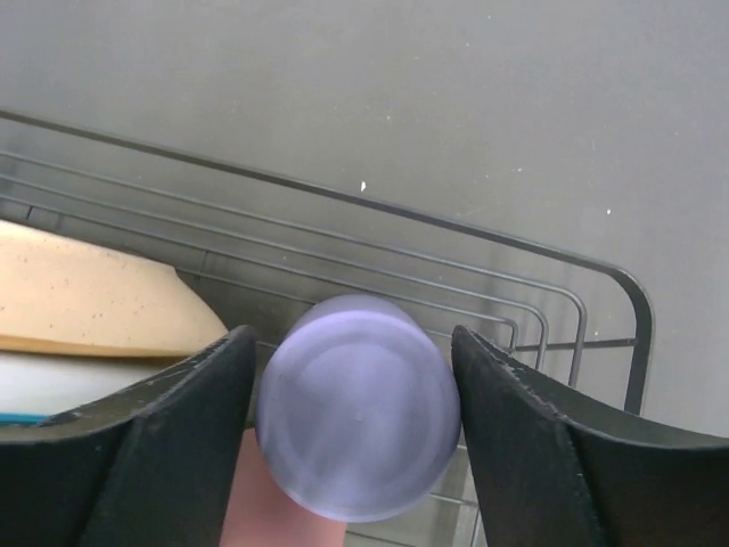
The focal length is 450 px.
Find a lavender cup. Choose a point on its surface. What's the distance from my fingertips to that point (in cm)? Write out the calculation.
Where the fingertips would meet: at (353, 337), depth ≈ 14.9 cm
Lavender cup: at (359, 423), depth ≈ 12.5 cm
Ahead = object depth − fingertip depth = 12.5 − 14.9 = -2.4 cm
Right of the fingertips ≈ 0.2 cm
Down from the fingertips ≈ 2.1 cm
Total distance = √(ahead² + right² + down²) = √((-2.4)² + 0.2² + 2.1²) = 3.2 cm
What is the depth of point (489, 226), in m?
0.30
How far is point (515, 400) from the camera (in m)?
0.09
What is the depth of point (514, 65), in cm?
31.4
